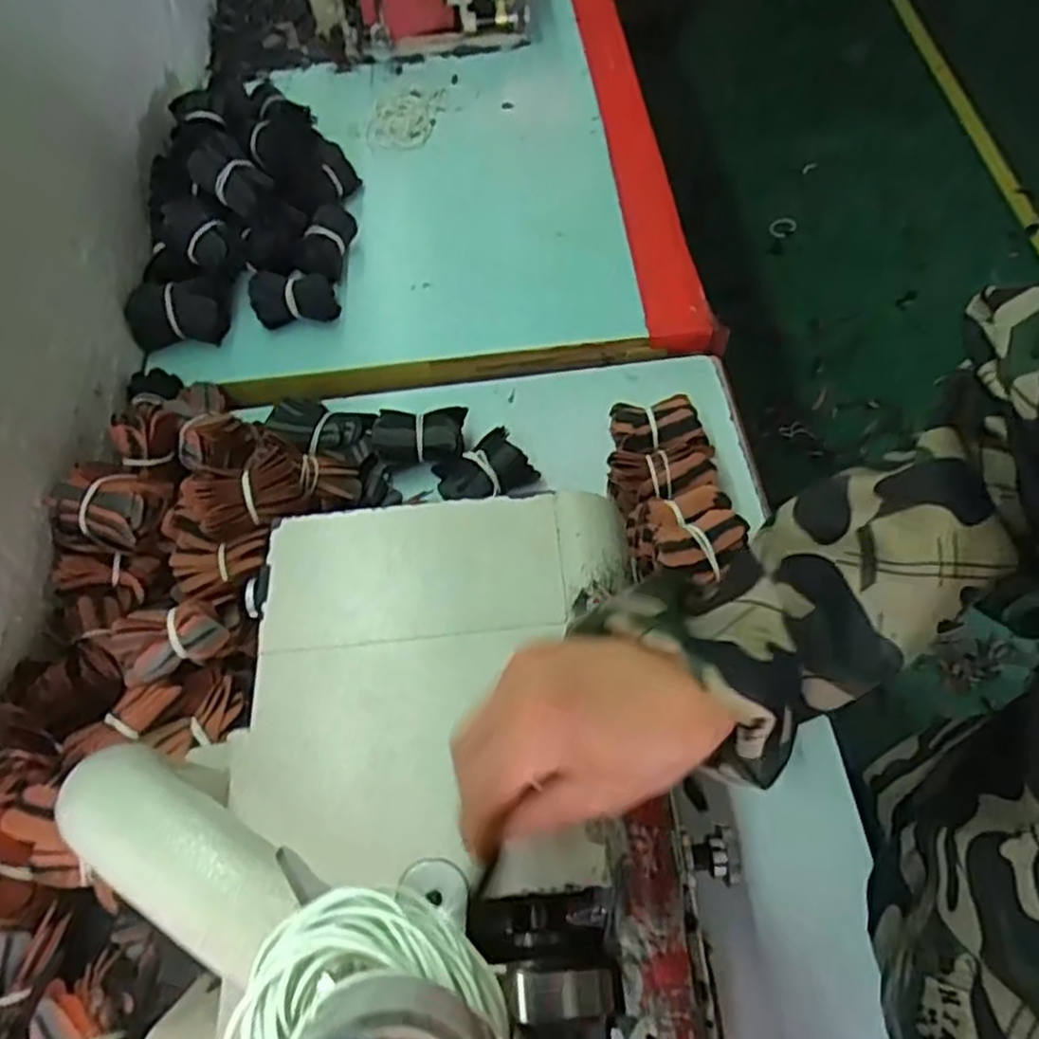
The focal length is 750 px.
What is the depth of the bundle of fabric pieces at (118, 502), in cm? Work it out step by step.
Opposite edges: (47, 502), (170, 502)
Physical size ≈ 9.0 cm
Apparent size = 170 - 47 = 123 px
Distance from the camera = focal length · physical size / apparent size = 750 · 9.0 / 123 = 54.9 cm
